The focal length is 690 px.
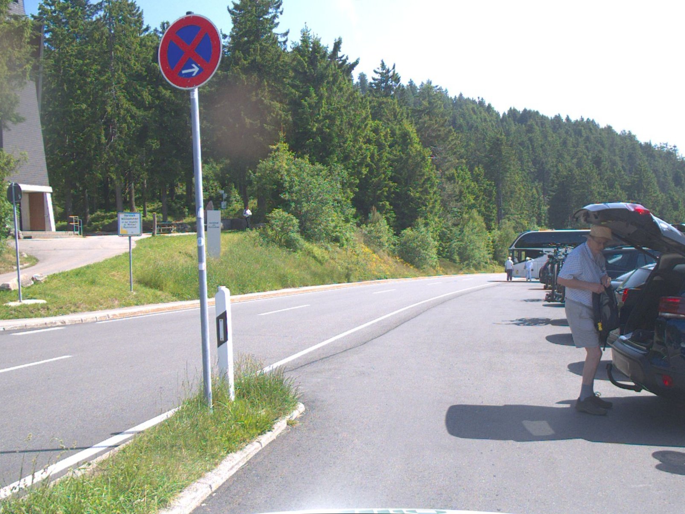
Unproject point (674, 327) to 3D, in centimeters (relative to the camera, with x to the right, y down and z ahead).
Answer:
(283, 58, 585)

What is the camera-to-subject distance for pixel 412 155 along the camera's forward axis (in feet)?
249

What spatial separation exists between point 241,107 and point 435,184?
2466 cm

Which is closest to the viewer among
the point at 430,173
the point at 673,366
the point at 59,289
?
the point at 673,366

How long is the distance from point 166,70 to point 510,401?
4534 mm

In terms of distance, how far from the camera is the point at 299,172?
49106 mm

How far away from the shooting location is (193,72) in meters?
5.75

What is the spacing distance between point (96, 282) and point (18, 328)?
8263mm

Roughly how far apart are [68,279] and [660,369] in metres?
21.8

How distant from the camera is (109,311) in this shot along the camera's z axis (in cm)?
2162

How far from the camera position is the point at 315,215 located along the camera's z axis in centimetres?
4718

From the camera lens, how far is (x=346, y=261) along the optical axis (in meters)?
51.3

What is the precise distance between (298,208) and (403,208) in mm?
30291

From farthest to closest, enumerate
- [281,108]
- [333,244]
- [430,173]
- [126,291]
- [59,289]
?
[430,173] → [281,108] → [333,244] → [126,291] → [59,289]

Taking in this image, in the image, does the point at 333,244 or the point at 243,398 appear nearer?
the point at 243,398

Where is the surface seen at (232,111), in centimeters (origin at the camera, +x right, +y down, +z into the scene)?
(-980, -1236, 6169)

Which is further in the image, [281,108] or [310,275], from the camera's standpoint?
[281,108]

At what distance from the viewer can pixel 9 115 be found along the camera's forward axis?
93.7 feet

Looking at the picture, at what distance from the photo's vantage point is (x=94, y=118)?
5945 cm

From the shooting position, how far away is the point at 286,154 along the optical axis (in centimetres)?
5125

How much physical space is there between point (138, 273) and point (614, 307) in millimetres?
24300

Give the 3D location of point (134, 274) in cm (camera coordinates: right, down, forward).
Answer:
(-827, 67, 2761)

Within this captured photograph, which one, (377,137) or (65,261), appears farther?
(377,137)
